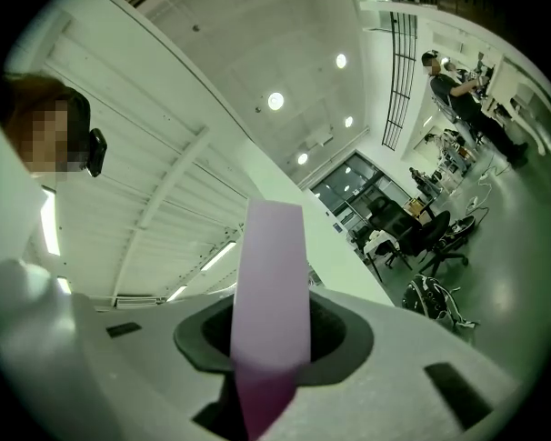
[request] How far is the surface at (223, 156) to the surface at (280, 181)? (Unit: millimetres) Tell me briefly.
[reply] The distance from the surface at (223, 156) to the surface at (280, 181) is 1139 millimetres.
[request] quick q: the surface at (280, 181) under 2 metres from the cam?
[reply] Yes
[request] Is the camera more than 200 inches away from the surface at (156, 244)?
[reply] No
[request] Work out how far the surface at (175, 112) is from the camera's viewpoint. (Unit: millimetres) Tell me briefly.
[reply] The distance between the lens and the surface at (175, 112) is 976 millimetres.
